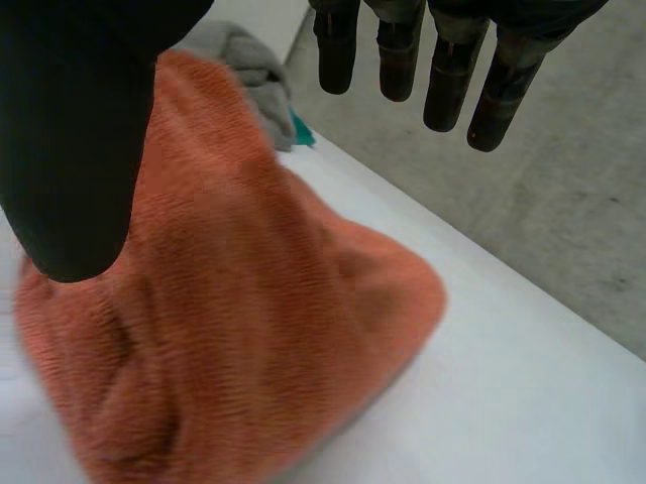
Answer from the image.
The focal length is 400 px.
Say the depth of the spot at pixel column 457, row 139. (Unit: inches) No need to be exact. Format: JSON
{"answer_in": 28}
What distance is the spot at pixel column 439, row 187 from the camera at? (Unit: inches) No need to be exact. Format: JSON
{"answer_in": 29}
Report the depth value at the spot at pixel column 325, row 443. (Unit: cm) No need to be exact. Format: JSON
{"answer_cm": 17}
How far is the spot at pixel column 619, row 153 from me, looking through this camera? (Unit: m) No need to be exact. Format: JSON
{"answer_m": 0.57}
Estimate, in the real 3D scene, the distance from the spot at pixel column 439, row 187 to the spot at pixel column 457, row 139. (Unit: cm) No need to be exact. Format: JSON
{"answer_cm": 9}
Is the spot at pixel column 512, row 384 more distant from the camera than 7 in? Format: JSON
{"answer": true}
